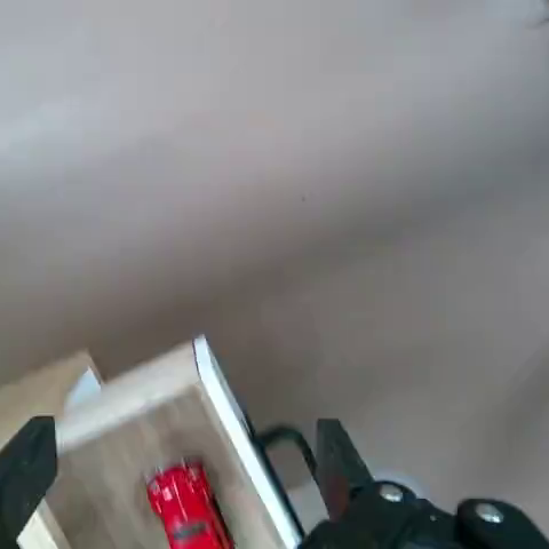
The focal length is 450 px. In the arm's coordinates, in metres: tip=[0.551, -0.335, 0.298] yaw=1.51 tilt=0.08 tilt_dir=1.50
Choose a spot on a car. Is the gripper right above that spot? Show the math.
Car: at (184, 516)
Where the gripper would land: (184, 293)
Error right in the image: about -0.003 m
Error up in the image: about -0.137 m
Image right, in the arm's axes = (cos(yaw), sin(yaw)) = (cos(1.51), sin(1.51)) = (0.061, 0.998)
Image up, in the arm's axes = (-sin(yaw), cos(yaw)) = (-0.998, 0.061)
Move = error right * image right + error up * image up = -0.003 * (0.061, 0.998) + (-0.137) * (-0.998, 0.061) = (0.137, -0.011) m
Target = tip + move = (0.551, -0.335) + (0.137, -0.011) = (0.688, -0.346) m
Length of the move = sqrt(0.137^2 + (-0.011)^2) = 0.137 m
Lined up (within 0.02 m)? 0.137 >= 0.02, so no
